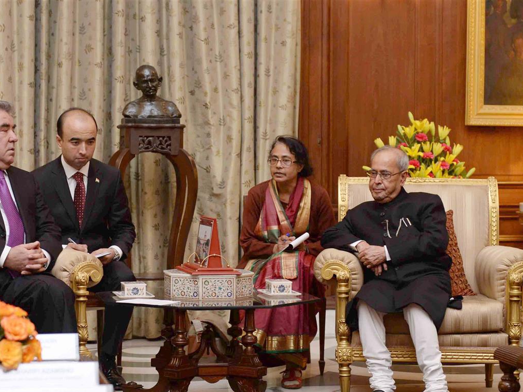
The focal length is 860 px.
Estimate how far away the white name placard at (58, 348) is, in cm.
274.2
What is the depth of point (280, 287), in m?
4.016
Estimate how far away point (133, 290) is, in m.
3.996
